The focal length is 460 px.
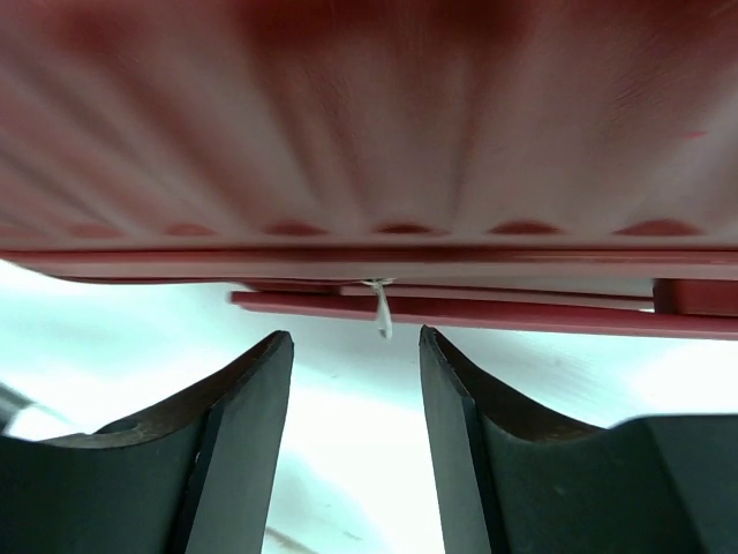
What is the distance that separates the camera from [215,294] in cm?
29.2

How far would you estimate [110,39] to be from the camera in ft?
0.246

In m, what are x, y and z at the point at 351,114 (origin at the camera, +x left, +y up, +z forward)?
(0.004, 0.031, 0.086)

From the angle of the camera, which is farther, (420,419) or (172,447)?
(420,419)

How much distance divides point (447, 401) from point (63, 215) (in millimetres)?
119

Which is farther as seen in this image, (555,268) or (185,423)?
(555,268)

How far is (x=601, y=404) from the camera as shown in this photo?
0.818 feet

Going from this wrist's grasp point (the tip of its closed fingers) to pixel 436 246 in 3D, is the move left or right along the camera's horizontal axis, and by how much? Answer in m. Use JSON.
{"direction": "right", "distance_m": 0.024}

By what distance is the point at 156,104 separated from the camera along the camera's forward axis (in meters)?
0.087

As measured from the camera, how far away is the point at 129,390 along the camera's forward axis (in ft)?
0.942

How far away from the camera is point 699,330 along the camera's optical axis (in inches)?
6.45

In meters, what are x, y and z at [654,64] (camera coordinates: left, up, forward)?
(-0.044, 0.034, 0.070)

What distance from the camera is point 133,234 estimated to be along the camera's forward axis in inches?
5.49

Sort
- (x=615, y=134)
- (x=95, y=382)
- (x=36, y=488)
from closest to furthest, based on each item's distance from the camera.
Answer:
(x=36, y=488)
(x=615, y=134)
(x=95, y=382)

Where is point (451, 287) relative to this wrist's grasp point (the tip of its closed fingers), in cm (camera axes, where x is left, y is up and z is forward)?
(-3.7, 1.6, 3.3)

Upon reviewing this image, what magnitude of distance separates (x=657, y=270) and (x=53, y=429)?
342 mm

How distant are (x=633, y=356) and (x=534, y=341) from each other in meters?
0.054

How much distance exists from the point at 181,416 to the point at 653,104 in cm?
9.8

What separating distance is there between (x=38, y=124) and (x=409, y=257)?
0.314ft

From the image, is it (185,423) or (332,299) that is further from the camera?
(332,299)

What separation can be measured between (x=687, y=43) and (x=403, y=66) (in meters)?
0.042

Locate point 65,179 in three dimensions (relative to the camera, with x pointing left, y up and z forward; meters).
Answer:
(0.077, 0.025, 0.113)

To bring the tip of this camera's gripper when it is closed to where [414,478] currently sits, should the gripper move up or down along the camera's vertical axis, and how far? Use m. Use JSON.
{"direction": "down", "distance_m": 0.092}

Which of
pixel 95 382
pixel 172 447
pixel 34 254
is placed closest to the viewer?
pixel 172 447

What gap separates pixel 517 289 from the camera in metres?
0.178

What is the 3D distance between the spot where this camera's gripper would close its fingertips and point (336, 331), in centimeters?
12.9

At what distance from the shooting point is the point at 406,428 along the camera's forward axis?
0.261m
